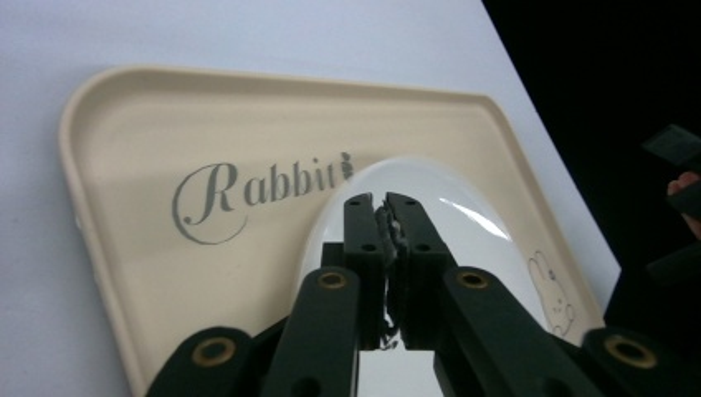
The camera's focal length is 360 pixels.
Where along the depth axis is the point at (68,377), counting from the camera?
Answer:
The camera is 0.097 metres from the point at (68,377).
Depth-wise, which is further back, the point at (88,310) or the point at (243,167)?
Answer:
The more distant is the point at (243,167).
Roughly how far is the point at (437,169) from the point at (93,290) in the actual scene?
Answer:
approx 0.208 metres
